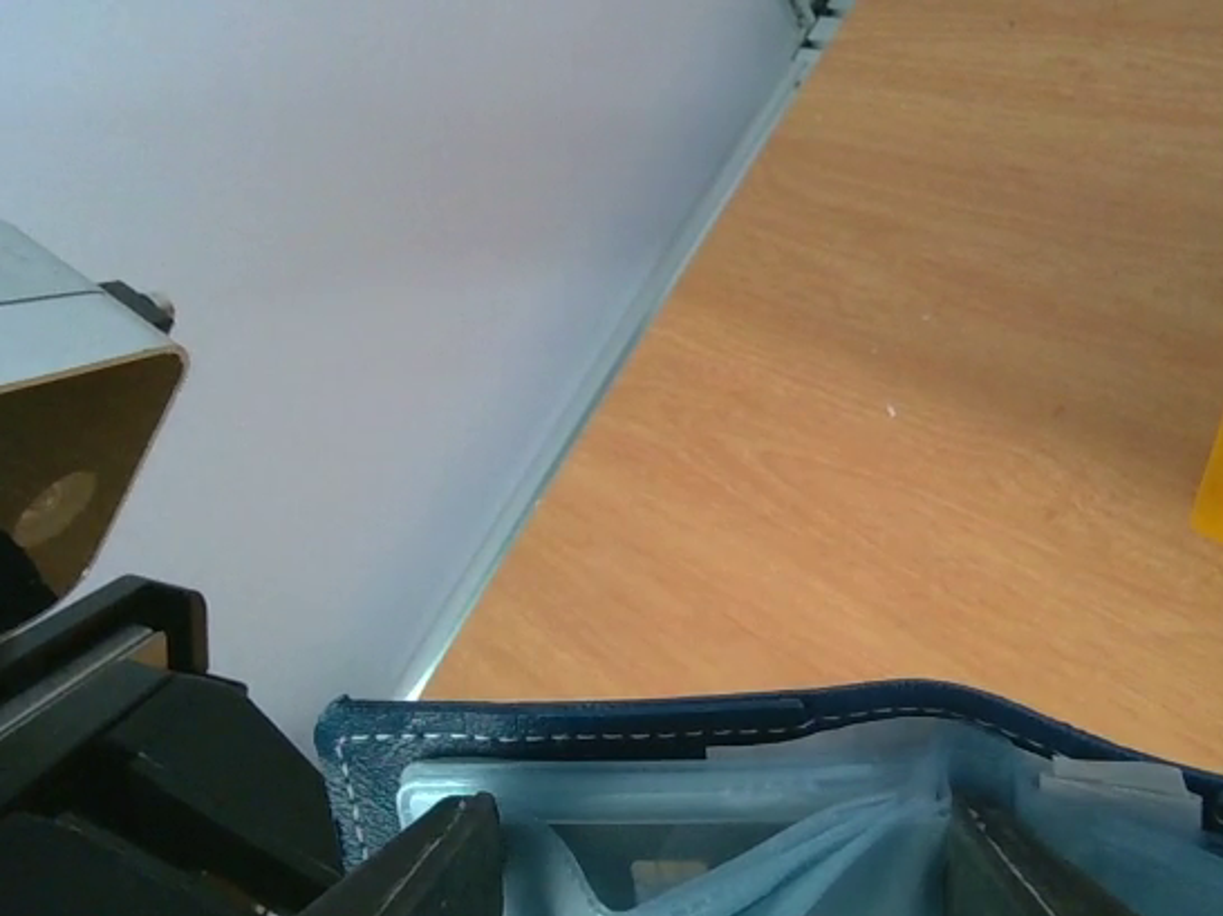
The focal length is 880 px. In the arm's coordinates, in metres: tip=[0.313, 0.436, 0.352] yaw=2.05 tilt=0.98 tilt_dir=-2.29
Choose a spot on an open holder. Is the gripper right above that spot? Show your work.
Open holder: pixel (787, 715)
Spot straight below the gripper: (716, 843)
Error right in the image ~ 0.010 m
Error up in the image ~ 0.012 m
Image right, in the arm's axes = (cos(yaw), sin(yaw)) = (cos(2.05), sin(2.05)) = (-0.461, 0.887)
Image up, in the arm's axes = (-sin(yaw), cos(yaw)) = (-0.887, -0.461)
Move = error right * image right + error up * image up = 0.010 * (-0.461, 0.887) + 0.012 * (-0.887, -0.461) = (-0.015, 0.003) m
Goal = tip + move = (0.313, 0.436) + (-0.015, 0.003) = (0.298, 0.439) m
Length of the move = sqrt((-0.015)**2 + 0.003**2) = 0.015 m
Lined up (within 0.02 m)? 0.015 < 0.02, so yes
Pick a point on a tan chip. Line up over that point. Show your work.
Tan chip: pixel (666, 874)
Spot straight below the gripper: (716, 843)
Error right in the image ~ -0.007 m
Error up in the image ~ -0.003 m
Image right, in the arm's axes = (cos(yaw), sin(yaw)) = (cos(2.05), sin(2.05)) = (-0.461, 0.887)
Image up, in the arm's axes = (-sin(yaw), cos(yaw)) = (-0.887, -0.461)
Move = error right * image right + error up * image up = -0.007 * (-0.461, 0.887) + (-0.003) * (-0.887, -0.461) = (0.006, -0.005) m
Goal = tip + move = (0.313, 0.436) + (0.006, -0.005) = (0.319, 0.431) m
Length of the move = sqrt(0.006**2 + (-0.005)**2) = 0.008 m
Lined up before moving (within 0.02 m)? 0.008 < 0.02, so yes
